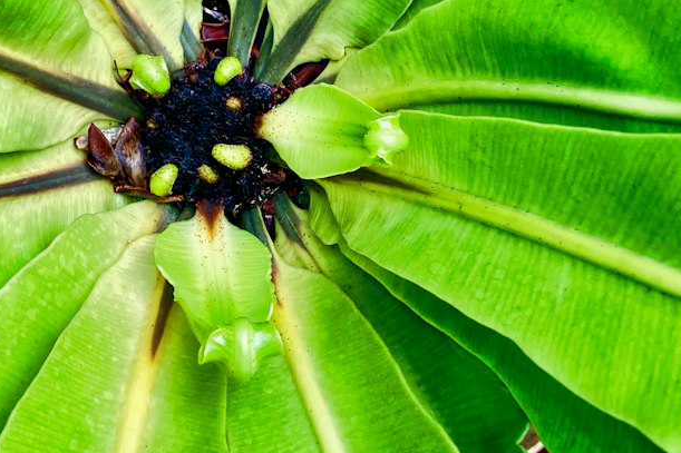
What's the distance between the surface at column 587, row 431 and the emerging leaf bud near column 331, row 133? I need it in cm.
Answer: 13.1 centimetres
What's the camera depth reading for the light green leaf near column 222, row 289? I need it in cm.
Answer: 46.0 centimetres
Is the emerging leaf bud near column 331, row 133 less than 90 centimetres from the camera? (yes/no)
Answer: yes
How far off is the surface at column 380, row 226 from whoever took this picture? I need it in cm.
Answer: 47.6 centimetres
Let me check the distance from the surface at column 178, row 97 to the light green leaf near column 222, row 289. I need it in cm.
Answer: 9.3 centimetres
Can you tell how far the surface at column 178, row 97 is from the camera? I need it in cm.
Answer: 52.1 centimetres
